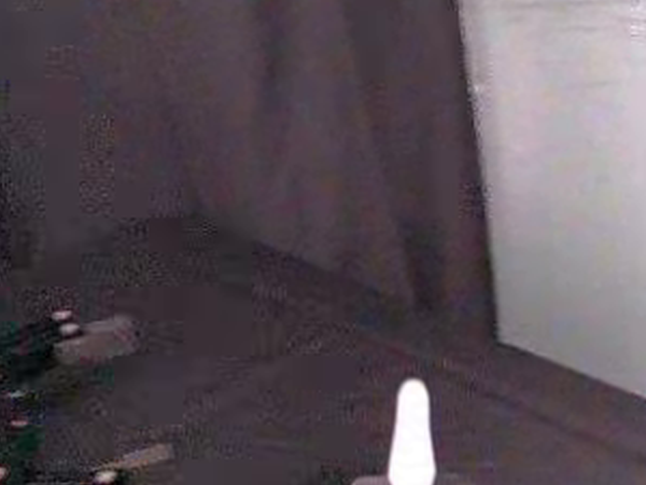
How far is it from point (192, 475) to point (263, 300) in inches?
7.85

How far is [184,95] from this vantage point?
867 millimetres

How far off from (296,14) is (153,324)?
1.191 feet

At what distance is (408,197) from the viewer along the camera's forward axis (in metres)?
0.946

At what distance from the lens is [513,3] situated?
32.53 inches

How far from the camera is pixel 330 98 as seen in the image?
90.0 centimetres

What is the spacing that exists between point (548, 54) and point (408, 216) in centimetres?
24.2

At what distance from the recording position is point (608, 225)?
0.847m

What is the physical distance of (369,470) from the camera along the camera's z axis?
0.475 meters

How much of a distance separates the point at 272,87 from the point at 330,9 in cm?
10.0

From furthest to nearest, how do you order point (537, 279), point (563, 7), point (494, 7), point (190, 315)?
point (537, 279)
point (494, 7)
point (563, 7)
point (190, 315)

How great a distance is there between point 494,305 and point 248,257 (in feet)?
1.227

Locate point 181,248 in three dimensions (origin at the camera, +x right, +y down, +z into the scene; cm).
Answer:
(-13.3, 0.5, 81.0)

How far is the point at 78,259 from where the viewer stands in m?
0.829

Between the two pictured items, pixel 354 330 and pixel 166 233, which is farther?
pixel 166 233

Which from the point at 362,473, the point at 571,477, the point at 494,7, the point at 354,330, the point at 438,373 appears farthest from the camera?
the point at 494,7

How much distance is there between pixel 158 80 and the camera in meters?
0.853

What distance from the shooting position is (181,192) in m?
0.907

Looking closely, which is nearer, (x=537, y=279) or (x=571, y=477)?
(x=571, y=477)

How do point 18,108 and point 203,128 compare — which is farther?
point 203,128

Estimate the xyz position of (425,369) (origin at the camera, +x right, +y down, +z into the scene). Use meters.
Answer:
(0.065, 0.080, 0.544)

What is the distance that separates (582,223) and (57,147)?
53.5cm

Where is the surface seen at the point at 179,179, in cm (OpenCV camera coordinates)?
(-15.1, -6.7, 90.2)
